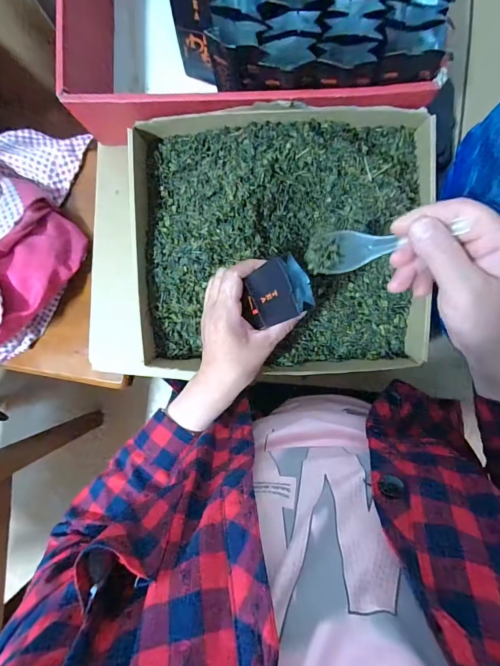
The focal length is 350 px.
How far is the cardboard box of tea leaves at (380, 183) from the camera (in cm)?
40.9
